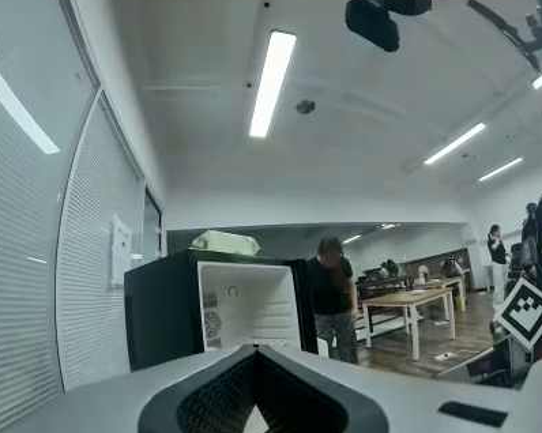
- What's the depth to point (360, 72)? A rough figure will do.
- ~247 centimeters.
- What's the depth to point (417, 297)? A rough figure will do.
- ~222 centimeters.
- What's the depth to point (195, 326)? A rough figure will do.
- ~31 centimeters.
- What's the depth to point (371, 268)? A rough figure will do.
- ~440 centimeters.
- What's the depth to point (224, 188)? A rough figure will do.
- ~328 centimeters.
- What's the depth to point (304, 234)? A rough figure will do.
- ~399 centimeters.
